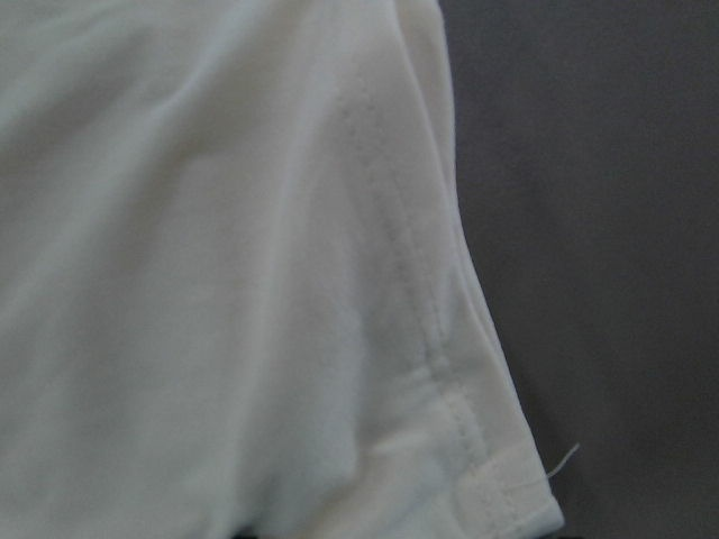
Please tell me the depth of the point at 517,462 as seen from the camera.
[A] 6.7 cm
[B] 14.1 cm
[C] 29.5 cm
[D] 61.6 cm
B
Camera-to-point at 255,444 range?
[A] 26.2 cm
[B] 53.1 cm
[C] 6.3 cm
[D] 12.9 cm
D
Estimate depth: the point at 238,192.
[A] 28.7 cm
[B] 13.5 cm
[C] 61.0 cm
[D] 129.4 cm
B
